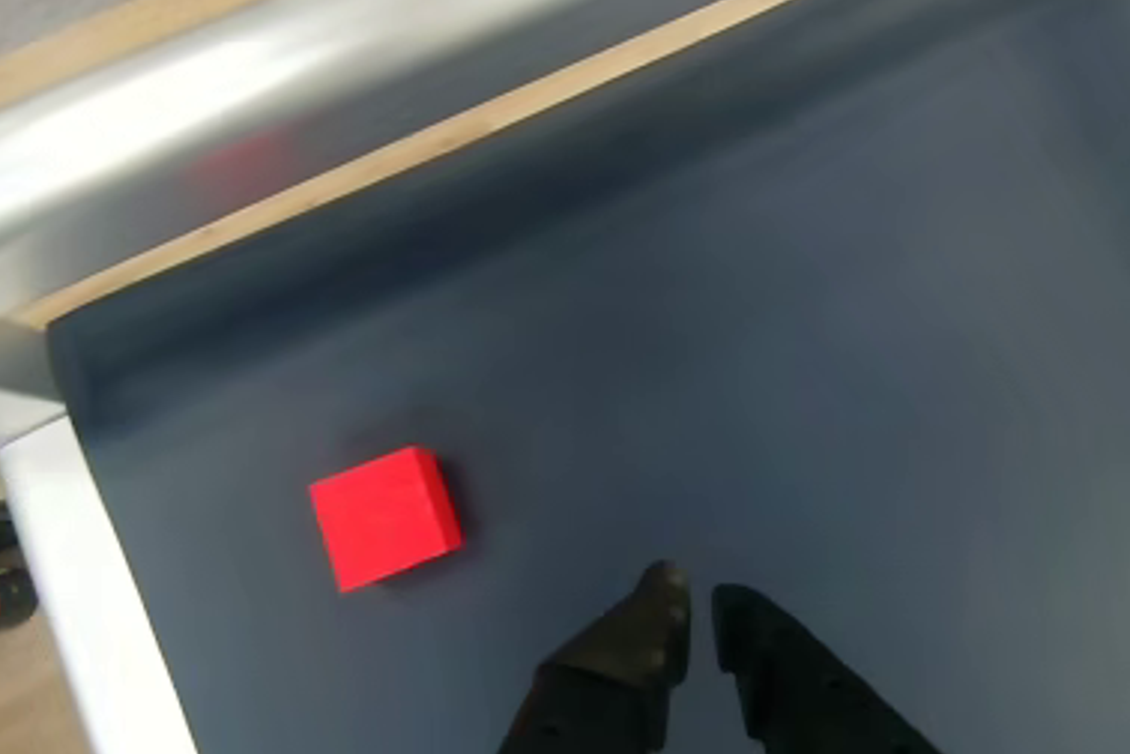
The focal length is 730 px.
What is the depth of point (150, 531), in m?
0.222
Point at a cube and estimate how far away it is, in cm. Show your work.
Location: (387, 522)
Edges: (366, 461), (407, 573)
Apparent size = √((407 - 366)² + (573 - 461)²) = 119 px
Physical size ≈ 3.2 cm
Distance from the camera = focal length · physical size / apparent size = 730 · 3.2 / 119 = 19.6 cm
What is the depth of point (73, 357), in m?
0.230
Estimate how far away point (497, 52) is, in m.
0.165
